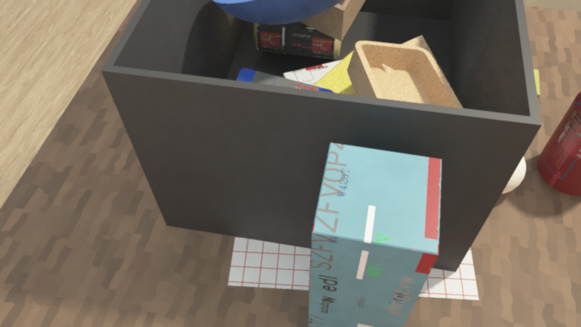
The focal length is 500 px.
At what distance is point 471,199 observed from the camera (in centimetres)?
39.7

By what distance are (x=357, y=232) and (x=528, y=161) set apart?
0.367m

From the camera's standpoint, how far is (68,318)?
475 mm

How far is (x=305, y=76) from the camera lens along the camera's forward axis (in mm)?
611

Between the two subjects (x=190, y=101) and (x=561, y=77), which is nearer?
(x=190, y=101)

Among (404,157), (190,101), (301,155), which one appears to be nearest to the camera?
(404,157)

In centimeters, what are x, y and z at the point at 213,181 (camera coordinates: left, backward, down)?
(6.8, -44.7, 1.6)

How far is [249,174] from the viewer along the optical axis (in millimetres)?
427

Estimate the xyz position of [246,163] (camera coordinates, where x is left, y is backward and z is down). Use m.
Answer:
(0.037, -0.415, 0.000)

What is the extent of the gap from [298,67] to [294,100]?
337 mm

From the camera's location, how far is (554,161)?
53.0cm

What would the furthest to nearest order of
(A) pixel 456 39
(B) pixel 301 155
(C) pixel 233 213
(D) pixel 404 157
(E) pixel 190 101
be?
(A) pixel 456 39
(C) pixel 233 213
(B) pixel 301 155
(E) pixel 190 101
(D) pixel 404 157

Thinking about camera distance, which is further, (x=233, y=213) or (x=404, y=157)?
(x=233, y=213)

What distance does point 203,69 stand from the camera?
0.564 meters

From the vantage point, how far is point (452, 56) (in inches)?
25.68

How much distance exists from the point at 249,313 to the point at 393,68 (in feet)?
0.911

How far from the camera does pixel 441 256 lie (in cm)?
47.8

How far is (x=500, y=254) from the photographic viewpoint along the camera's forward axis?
50.8 centimetres

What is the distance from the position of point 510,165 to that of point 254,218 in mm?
237

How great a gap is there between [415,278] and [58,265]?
14.48 inches

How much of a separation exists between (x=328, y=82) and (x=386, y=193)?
273 millimetres

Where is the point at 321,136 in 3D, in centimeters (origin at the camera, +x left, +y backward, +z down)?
(-2.3, -37.0, -2.0)

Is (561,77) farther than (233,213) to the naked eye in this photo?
Yes
